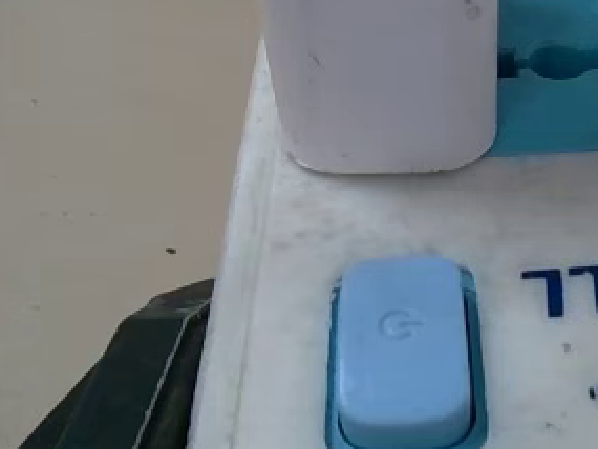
Point (200, 359) lies at roughly 8 centimetres from the camera.
The scene depth at the switch at (399, 353) is 7 centimetres.
Point (387, 158) sits 8 centimetres from the camera.
Point (210, 317) lies at roughly 8 centimetres from the camera.
The distance from the camera to point (554, 43) is 10 centimetres.
